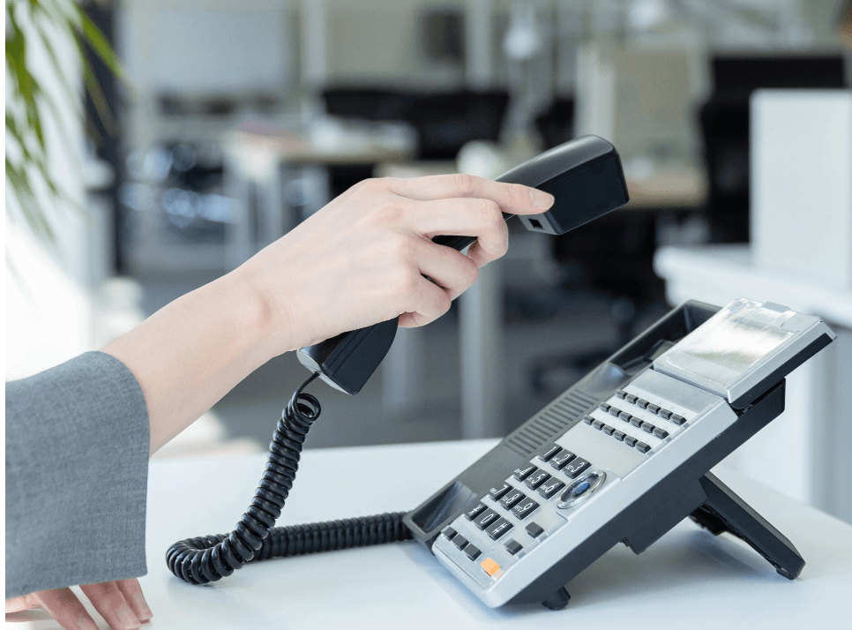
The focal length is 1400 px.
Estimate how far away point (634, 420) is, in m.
0.746
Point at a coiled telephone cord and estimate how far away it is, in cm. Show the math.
Location: (270, 506)
Edges: (180, 577), (402, 512)
Span in the image = √((402 − 180)² + (577 − 512)²) = 231 px
Actual span ≈ 13.4 cm
Depth = focal length × actual span / span in the image = 1400 × 13.4 / 231 = 81.2 cm
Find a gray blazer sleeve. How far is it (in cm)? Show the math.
Location: (75, 476)
Edges: (66, 585), (85, 354)
Span in the image = √((85 − 66)² + (585 − 354)²) = 232 px
Actual span ≈ 11.2 cm
Depth = focal length × actual span / span in the image = 1400 × 11.2 / 232 = 67.6 cm
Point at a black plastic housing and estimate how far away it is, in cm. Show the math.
Location: (572, 207)
Edges: (321, 377), (615, 149)
Span in the image = √((615 − 321)² + (377 − 149)²) = 372 px
Actual span ≈ 21.2 cm
Depth = focal length × actual span / span in the image = 1400 × 21.2 / 372 = 79.8 cm
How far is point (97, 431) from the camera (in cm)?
68.1
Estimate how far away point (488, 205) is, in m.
0.751
